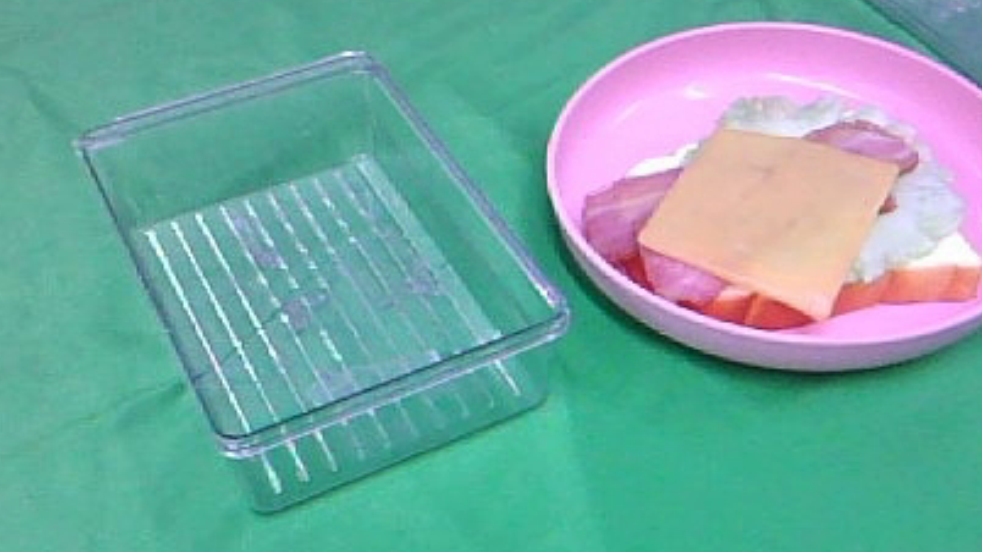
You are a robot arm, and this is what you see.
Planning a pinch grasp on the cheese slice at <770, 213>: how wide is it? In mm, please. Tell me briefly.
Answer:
The estimated width of the cheese slice at <770, 213> is 79 mm.
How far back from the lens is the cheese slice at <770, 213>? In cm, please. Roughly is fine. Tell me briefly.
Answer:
The distance between the lens and the cheese slice at <770, 213> is 49 cm.
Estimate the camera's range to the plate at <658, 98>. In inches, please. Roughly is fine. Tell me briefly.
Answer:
From the lens, the plate at <658, 98> is about 23 in away.
